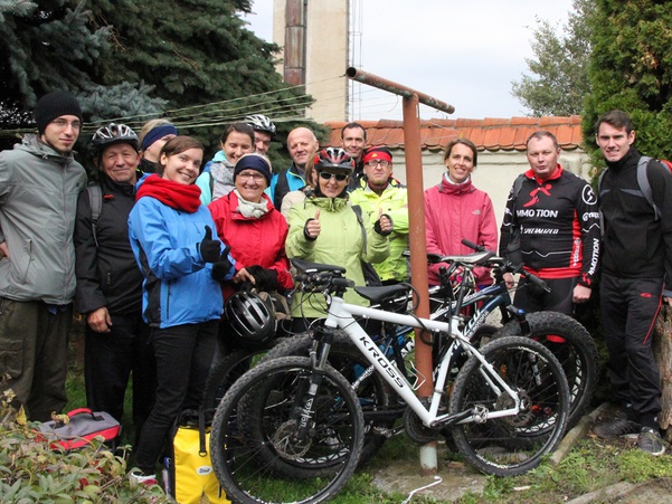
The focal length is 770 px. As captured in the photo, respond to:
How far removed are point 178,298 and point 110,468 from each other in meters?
1.24

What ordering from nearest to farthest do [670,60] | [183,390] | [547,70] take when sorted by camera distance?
[183,390] < [670,60] < [547,70]

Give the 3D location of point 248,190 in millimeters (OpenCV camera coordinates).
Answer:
(-504, -355, 4431)

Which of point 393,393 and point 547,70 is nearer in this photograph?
point 393,393

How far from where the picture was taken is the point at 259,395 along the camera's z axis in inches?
152

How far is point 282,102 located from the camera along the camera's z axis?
26.3 ft

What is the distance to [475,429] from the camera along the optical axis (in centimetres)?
450

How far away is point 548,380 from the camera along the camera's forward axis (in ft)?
15.2

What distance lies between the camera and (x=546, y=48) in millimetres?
27462

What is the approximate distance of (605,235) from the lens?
16.1 feet

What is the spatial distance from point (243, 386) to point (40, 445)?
45.7 inches

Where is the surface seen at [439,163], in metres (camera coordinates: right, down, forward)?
(1.45, -1.23, 10.67)

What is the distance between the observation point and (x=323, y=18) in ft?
73.4

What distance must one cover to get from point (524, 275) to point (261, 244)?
1656 millimetres

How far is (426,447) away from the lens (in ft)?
14.5

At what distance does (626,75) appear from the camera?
5.36 metres

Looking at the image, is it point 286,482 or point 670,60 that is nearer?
point 286,482

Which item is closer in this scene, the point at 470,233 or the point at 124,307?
the point at 124,307

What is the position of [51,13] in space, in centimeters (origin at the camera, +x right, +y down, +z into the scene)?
(-218, -182, 590)

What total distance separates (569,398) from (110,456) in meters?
2.86

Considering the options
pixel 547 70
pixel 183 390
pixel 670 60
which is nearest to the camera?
pixel 183 390

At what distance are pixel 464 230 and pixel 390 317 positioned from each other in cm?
142

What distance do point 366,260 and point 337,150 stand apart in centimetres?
69
